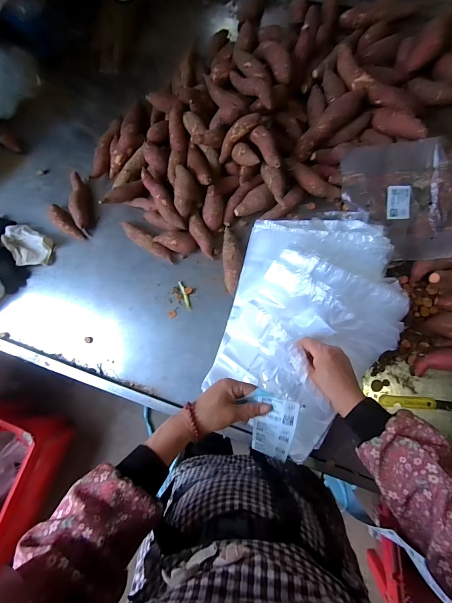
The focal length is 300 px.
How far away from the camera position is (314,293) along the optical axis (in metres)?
0.445

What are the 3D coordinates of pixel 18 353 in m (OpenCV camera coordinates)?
(-0.427, 0.107, 0.609)

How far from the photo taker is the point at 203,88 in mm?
630

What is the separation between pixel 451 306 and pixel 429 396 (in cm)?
16.2

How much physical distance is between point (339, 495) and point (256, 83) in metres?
1.216

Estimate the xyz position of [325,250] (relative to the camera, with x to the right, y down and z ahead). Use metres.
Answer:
(0.167, -0.086, 0.497)

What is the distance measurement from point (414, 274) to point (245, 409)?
38.8cm

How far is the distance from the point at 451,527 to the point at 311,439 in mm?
230

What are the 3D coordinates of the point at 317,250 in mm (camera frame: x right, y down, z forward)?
(152, -85, 491)

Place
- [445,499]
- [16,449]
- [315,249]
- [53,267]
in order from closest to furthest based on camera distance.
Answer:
[445,499], [315,249], [53,267], [16,449]

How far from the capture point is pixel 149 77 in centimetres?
67.8

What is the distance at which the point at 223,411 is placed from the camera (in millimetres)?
402

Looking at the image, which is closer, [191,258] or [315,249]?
[315,249]

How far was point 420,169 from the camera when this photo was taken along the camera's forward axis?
0.537m

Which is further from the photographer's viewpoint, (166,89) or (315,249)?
(166,89)

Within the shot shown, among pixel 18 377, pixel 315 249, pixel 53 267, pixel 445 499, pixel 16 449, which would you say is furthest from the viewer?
pixel 18 377

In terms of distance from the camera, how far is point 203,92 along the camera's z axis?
618mm

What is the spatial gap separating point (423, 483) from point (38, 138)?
1005 mm

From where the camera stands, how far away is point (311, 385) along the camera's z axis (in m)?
0.421

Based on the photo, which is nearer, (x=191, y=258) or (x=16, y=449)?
(x=191, y=258)

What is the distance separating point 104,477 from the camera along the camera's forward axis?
333 millimetres

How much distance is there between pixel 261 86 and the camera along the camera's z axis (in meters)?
0.571

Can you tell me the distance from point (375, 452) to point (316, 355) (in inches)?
5.44
